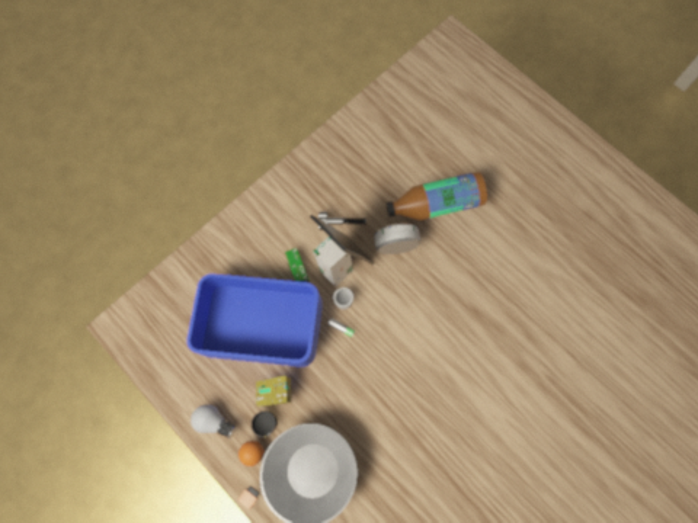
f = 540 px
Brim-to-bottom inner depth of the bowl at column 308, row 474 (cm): 5.9
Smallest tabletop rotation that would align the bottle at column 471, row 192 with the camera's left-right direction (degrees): 13
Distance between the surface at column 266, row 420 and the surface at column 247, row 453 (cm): 7.1
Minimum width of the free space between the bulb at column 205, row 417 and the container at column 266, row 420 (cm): 2.4
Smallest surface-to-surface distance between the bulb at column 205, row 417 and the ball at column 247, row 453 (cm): 2.3
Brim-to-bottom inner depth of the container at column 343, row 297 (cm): 2.7
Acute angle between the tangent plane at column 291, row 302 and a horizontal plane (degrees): 0
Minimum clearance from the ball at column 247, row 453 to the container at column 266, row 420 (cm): 0.9
